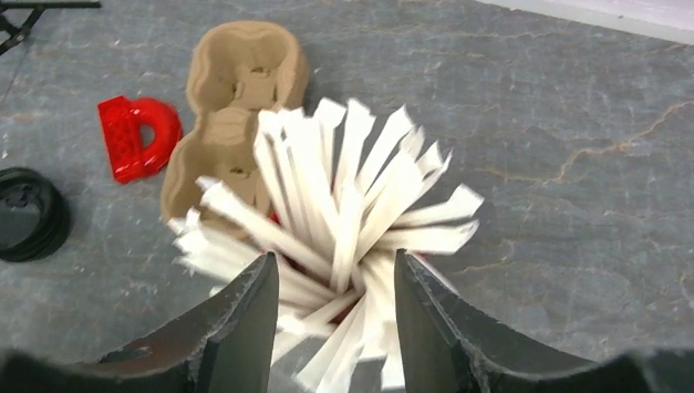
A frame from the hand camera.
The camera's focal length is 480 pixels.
Less than 60 centimeters from the camera: is that where the spot at pixel (309, 206) is? yes
Tell me if the spot at pixel (425, 106) is nearer to the camera than 110 centimeters. yes
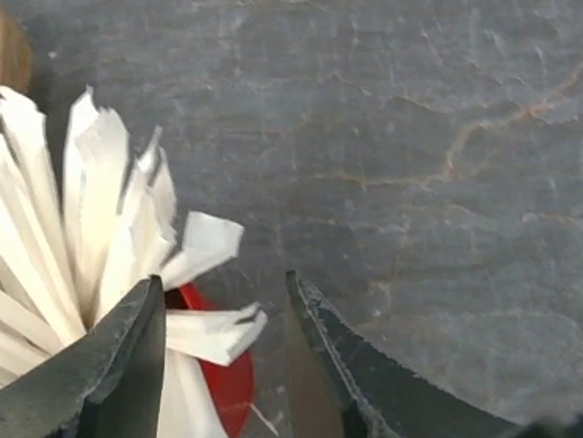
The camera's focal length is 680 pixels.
Less than 30 centimeters from the camera: is that where the spot at pixel (538, 270) is? no
Tell me if the spot at pixel (220, 82) is nearer to the camera than 70 centimeters. yes
